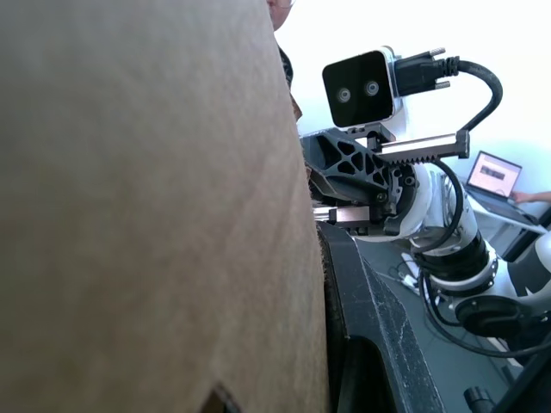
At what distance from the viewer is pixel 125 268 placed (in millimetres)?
37

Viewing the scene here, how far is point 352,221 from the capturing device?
20.0cm

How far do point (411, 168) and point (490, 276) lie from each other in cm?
19.5

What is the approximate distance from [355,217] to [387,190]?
23 millimetres

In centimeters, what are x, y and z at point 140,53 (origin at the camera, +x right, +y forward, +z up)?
(-1.7, 4.2, 1.9)

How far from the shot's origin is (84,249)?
0.034m

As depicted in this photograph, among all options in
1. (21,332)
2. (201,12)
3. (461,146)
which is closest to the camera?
(21,332)

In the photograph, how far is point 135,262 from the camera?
0.123 feet

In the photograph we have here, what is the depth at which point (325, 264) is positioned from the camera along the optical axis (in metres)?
0.071

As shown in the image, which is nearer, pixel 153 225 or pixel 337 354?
pixel 153 225

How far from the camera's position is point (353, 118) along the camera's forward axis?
0.215 m

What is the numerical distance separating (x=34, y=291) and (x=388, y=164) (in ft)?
0.555

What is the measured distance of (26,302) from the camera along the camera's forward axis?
31 mm

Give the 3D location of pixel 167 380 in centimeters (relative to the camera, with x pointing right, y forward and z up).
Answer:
(-1.2, 3.9, -2.0)

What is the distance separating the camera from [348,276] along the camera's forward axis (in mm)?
68

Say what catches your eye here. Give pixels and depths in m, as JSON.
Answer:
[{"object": "cardboard wall", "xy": [156, 207], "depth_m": 0.040}]

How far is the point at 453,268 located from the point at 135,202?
0.327 m

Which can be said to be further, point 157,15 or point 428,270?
point 428,270
